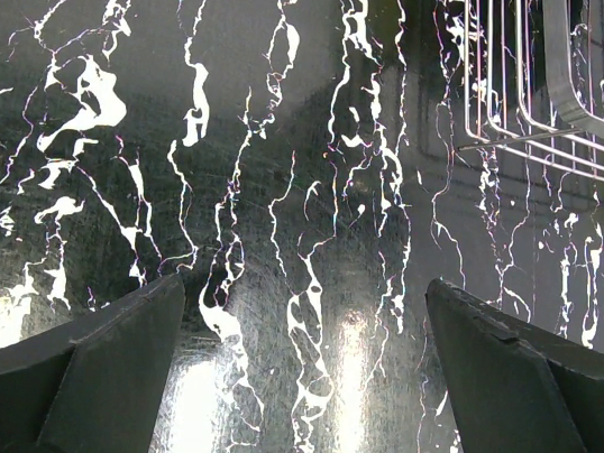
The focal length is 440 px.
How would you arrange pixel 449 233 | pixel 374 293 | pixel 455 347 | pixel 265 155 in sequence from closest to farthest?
pixel 455 347 → pixel 265 155 → pixel 374 293 → pixel 449 233

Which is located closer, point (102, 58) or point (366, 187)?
point (102, 58)

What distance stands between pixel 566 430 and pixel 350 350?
0.223 metres

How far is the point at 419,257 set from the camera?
1.049 ft

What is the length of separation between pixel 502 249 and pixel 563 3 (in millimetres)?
185

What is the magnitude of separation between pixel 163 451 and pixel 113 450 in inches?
5.97

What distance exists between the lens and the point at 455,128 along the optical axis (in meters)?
0.352

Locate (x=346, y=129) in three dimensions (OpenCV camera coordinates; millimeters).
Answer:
(31, -68, 306)

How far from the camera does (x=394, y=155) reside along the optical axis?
1.056ft

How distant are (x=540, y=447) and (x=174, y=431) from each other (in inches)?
8.09

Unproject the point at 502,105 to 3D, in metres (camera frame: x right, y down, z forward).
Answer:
(0.176, -0.106, 0.381)

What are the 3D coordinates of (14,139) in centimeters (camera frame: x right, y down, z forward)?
(-14.3, -4.3, 22.0)

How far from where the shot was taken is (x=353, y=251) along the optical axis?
11.65 inches

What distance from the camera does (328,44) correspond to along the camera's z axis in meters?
0.309

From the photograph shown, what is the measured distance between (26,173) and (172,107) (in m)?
0.084

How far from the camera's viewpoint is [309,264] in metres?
0.281

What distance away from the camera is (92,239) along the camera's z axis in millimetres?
229

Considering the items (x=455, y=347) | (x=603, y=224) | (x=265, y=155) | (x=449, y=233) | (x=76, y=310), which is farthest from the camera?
(x=603, y=224)

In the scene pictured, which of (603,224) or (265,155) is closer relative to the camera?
(265,155)

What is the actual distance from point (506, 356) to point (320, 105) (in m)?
0.239

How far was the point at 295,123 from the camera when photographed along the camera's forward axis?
290 mm

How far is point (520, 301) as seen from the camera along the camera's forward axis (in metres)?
0.360

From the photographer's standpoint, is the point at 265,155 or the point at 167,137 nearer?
the point at 167,137
